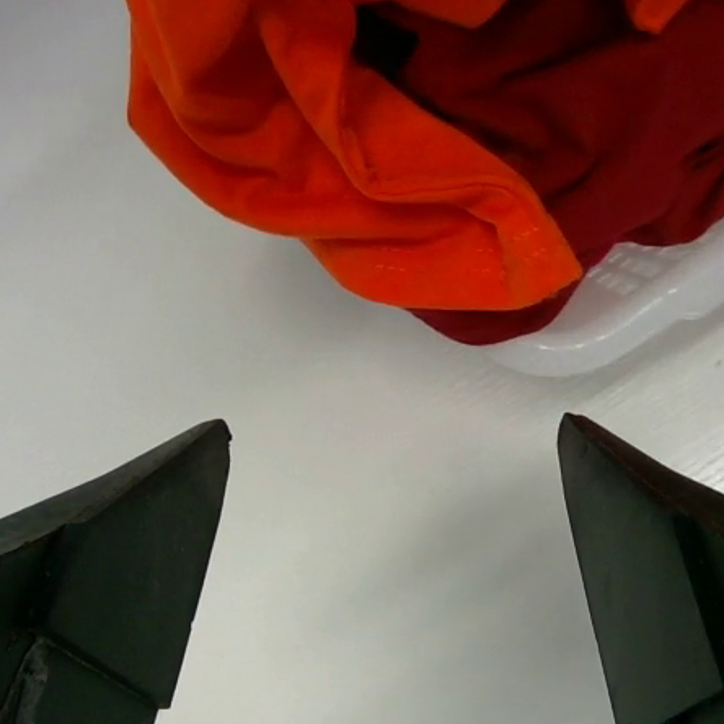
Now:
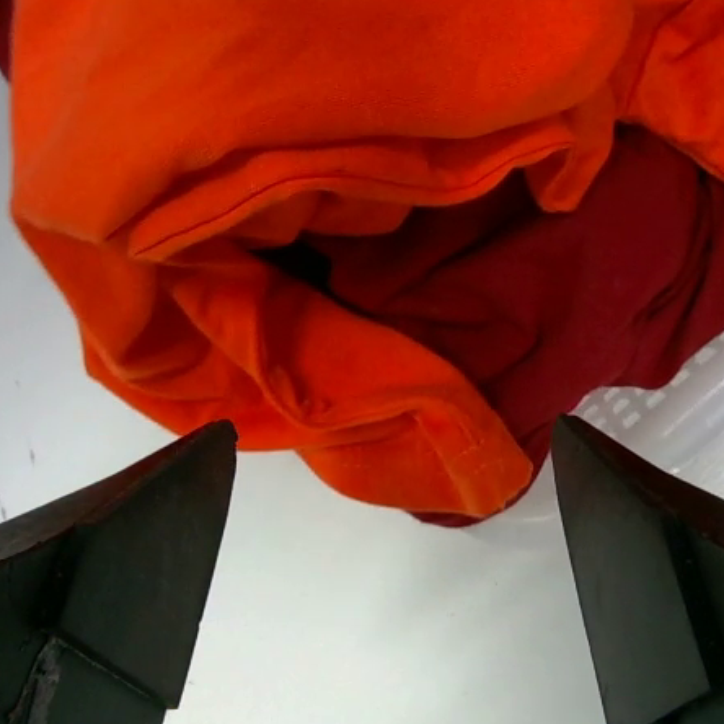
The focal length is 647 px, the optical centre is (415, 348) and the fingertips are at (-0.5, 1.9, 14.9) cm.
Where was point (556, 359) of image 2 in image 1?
[610, 184]
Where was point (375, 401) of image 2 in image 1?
[445, 177]
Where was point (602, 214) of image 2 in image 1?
[679, 48]
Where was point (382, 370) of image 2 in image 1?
[452, 155]
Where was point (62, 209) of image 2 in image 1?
out of view
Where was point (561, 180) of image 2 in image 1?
out of view
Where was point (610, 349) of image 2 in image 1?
[661, 182]
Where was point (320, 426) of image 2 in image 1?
[383, 194]
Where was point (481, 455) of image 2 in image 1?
[538, 241]
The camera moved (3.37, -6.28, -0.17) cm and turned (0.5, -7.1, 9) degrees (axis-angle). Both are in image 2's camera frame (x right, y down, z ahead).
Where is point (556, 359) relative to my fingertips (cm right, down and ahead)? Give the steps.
Same point in image 1: (610, 184)
Lens distortion: small
Without the rotation = (610, 184) rotated by (-0.5, 7.1, -9) degrees = (671, 147)
Parallax in y = 147 - 359 = -212 px
Pixels from centre = 147 - 348 = -201 px
Depth = (focal length * move down - pixels from centre * move ahead) / parallax = (647 * (-6.28) - (-201) * (-0.17)) / (-212) = (-4063.16 - 34.17) / (-212) = -4097.33 / (-212) = 19.3 cm
Right of the camera = (x - centre x) * depth / focal length = (556 - 415) * 19.3 / 647 = 4.2 cm
Down from the camera = (y - centre y) * depth / focal length = (359 - 348) * 19.3 / 647 = 0.3 cm
From the fingertips = (right, down, depth) - fingertips = (4.2, 0.3, 19.3) - (-0.5, 1.9, 14.9) = (4.7, -1.6, 4.4) cm
Would the fingertips close on that exact spot? no
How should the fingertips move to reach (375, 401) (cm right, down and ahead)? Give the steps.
Same point in image 1: (445, 177)
Lens distortion: small
Without the rotation = (445, 177) rotated by (-0.5, 7.1, -9) degrees = (499, 172)
Parallax in y = 172 - 401 = -229 px
Pixels from centre = 172 - 348 = -176 px
Depth = (focal length * move down - pixels from centre * move ahead) / parallax = (647 * (-6.28) - (-176) * (-0.17)) / (-229) = (-4063.16 - 29.92) / (-229) = -4093.08 / (-229) = 17.9 cm
Right of the camera = (x - centre x) * depth / focal length = (375 - 415) * 17.9 / 647 = -1.1 cm
Down from the camera = (y - centre y) * depth / focal length = (401 - 348) * 17.9 / 647 = 1.5 cm
From the fingertips = (right, down, depth) - fingertips = (-1.1, 1.5, 17.9) - (-0.5, 1.9, 14.9) = (-0.6, -0.4, 3.0) cm
Would the fingertips close on that exact spot? no
